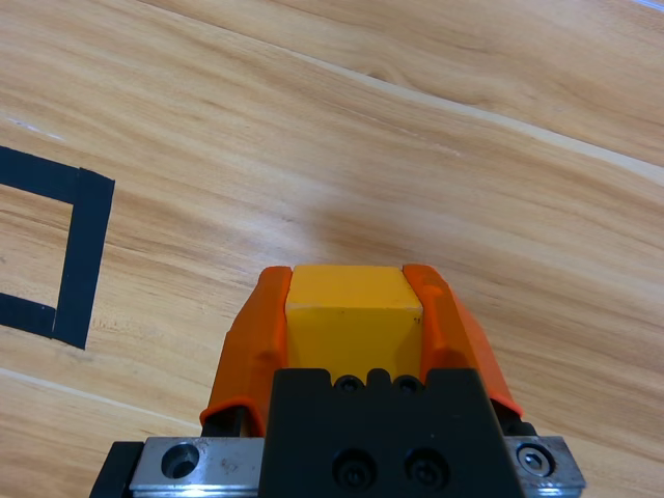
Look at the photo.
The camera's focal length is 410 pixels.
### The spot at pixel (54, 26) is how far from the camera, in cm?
about 19.8 cm

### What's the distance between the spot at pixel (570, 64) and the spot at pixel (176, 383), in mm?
about 270 mm

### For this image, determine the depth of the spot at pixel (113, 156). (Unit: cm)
about 21.1 cm

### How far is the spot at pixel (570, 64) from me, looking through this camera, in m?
about 0.193 m

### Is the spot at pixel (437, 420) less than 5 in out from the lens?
yes

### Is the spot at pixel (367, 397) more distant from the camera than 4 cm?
yes

